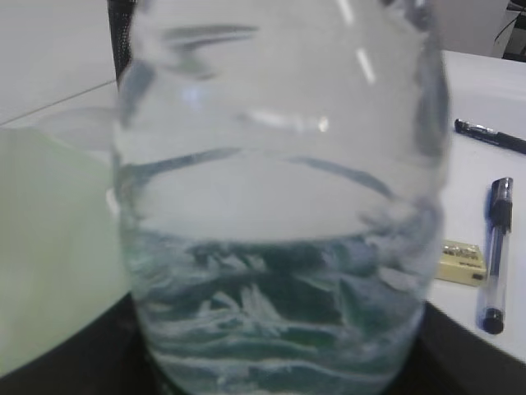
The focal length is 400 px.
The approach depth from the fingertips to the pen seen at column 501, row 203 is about 15 cm.
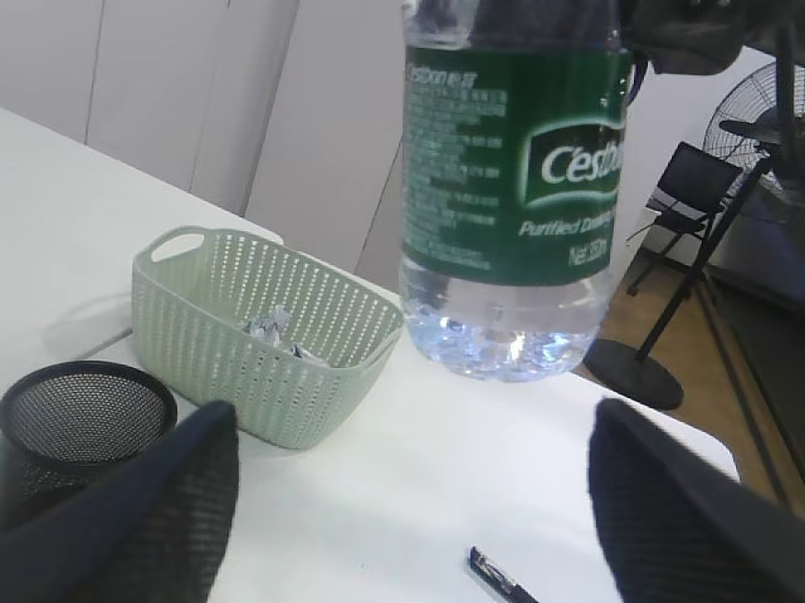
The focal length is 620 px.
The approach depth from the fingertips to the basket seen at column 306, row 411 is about 31 cm.
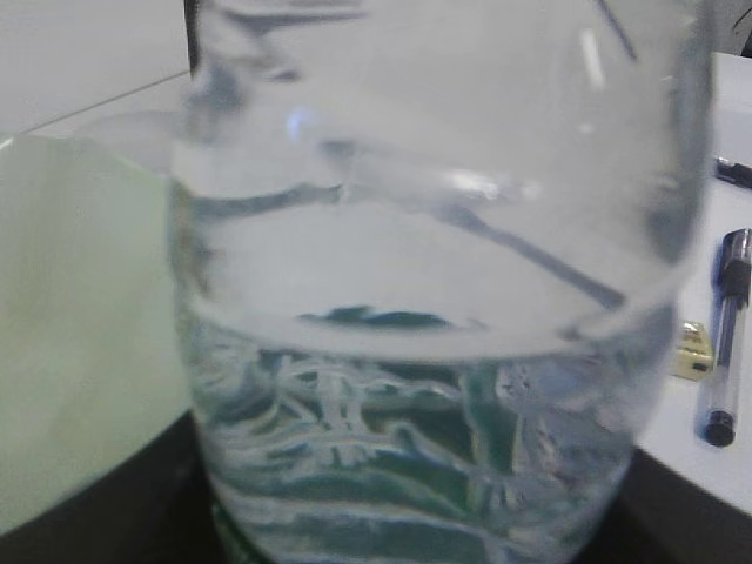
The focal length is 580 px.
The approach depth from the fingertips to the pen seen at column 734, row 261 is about 16 cm.
